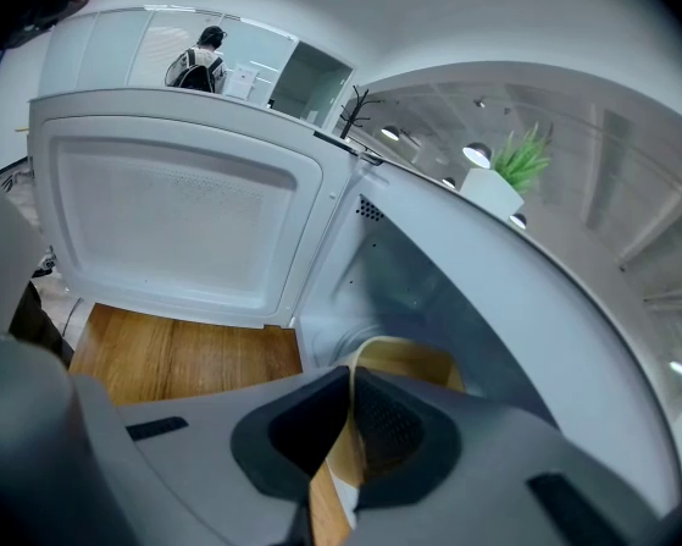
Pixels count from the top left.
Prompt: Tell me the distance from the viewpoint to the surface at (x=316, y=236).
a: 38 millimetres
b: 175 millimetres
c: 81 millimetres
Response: b: 175 millimetres

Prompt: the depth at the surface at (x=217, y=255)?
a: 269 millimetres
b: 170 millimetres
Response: b: 170 millimetres

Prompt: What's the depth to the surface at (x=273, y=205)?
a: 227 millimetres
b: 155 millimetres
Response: b: 155 millimetres

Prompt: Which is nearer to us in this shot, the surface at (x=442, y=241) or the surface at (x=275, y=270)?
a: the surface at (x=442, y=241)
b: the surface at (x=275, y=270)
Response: a: the surface at (x=442, y=241)

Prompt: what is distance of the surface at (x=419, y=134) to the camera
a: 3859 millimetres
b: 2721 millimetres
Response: a: 3859 millimetres

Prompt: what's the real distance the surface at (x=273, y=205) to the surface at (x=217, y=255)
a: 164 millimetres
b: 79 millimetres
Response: b: 79 millimetres

